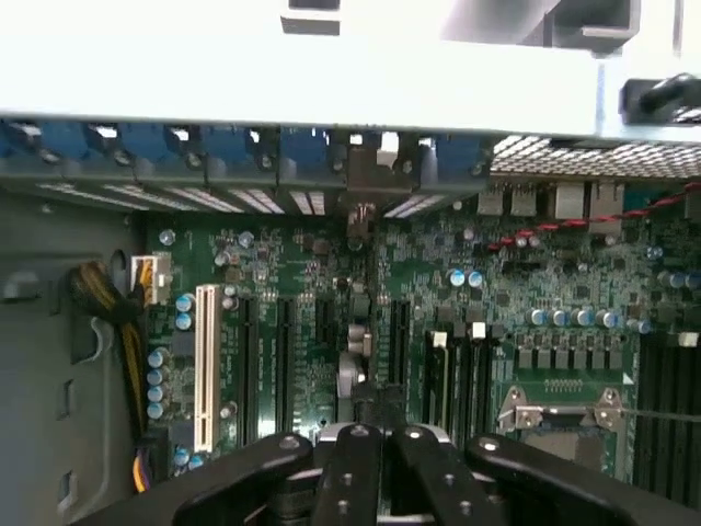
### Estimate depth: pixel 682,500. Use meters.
0.248 m

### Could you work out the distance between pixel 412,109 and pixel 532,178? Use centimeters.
14.2 cm

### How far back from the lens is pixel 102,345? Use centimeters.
18.4 cm

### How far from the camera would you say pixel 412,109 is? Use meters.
0.085 m

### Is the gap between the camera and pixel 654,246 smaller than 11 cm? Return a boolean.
false

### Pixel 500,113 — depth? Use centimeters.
8.6 cm

